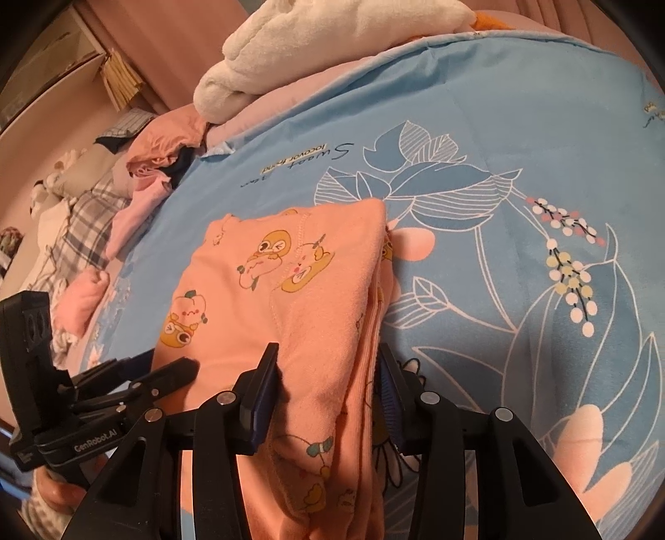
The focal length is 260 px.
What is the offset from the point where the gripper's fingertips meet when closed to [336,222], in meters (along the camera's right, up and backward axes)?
(0.001, 0.073, -0.016)

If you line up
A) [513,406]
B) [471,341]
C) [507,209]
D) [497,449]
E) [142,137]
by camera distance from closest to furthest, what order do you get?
1. [497,449]
2. [513,406]
3. [471,341]
4. [507,209]
5. [142,137]

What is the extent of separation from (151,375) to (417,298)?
0.175 m

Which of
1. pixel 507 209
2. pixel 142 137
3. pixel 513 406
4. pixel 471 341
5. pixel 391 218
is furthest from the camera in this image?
pixel 142 137

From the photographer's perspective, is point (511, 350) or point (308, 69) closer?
point (511, 350)

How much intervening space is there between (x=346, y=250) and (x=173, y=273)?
28.1cm

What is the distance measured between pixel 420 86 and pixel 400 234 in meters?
0.263

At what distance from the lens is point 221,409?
7.0 centimetres

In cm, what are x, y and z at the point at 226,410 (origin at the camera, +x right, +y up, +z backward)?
(-3.4, -4.0, -7.0)

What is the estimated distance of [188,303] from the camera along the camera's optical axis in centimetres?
18.0

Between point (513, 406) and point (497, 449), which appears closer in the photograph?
point (497, 449)

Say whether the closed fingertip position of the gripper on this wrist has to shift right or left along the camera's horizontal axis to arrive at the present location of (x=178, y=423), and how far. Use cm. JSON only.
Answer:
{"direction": "left", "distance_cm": 5.3}

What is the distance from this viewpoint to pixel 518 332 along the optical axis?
0.099 m

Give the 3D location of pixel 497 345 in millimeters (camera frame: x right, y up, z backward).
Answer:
(78, -29, -101)

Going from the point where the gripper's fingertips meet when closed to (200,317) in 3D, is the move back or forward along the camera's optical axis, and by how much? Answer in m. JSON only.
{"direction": "forward", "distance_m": 0.041}

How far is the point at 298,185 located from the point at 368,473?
266 millimetres

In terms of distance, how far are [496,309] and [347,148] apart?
241 millimetres

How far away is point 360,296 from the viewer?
0.342 feet

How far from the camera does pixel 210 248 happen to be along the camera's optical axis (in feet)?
0.667

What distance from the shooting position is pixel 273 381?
0.092 meters

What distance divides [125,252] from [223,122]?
41.6cm

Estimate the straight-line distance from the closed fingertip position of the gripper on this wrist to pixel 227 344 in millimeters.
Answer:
70

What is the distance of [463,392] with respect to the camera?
98 millimetres

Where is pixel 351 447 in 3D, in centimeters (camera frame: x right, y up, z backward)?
(0.7, -6.0, -8.0)

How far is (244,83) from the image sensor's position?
378 mm

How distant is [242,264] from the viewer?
17.7 centimetres

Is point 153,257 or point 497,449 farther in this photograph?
point 153,257
